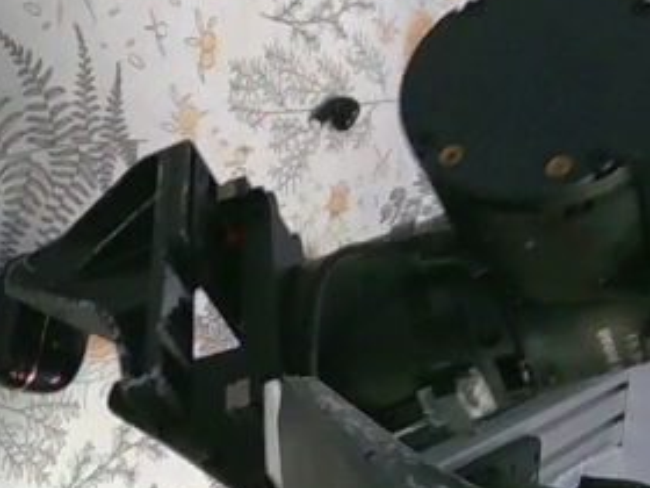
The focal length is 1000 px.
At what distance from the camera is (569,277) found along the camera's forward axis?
0.24 metres

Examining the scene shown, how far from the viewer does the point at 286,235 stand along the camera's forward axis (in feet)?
1.03

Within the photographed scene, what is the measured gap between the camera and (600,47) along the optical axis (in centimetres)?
21.5

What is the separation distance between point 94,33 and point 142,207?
0.11 metres

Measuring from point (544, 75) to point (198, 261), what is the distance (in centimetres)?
11.9

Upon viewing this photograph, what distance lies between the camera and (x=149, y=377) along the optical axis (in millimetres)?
257

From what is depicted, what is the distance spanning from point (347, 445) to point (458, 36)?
13.5 centimetres

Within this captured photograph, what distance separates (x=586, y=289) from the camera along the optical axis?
246mm

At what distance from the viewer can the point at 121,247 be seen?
319mm

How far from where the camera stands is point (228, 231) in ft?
1.04

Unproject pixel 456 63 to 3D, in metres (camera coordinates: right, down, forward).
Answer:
(0.026, -0.038, 0.225)

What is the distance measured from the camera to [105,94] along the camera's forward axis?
40.7cm

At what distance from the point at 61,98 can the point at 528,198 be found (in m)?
0.24

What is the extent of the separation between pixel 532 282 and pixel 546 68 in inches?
2.11

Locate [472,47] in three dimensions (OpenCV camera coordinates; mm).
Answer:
(30, -42, 225)

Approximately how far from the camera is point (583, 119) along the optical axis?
20.9 cm

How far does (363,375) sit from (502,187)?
0.313ft

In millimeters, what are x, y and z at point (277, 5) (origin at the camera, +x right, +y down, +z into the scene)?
(-26, -117, 498)
